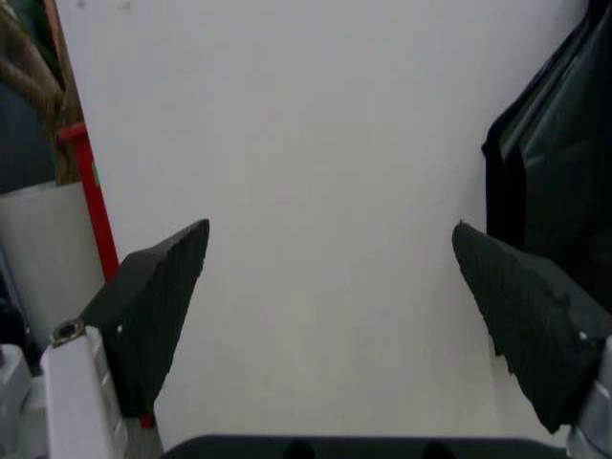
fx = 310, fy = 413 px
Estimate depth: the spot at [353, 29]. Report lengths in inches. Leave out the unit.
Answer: 17.1
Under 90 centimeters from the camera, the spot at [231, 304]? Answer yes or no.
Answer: Yes.
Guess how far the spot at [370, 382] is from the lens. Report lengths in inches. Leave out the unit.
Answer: 21.4
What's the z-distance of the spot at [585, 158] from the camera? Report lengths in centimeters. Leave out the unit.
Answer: 40.6
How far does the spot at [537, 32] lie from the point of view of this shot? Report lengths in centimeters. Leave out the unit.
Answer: 41.2
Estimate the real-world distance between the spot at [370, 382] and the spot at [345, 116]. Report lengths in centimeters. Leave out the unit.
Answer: 34.2
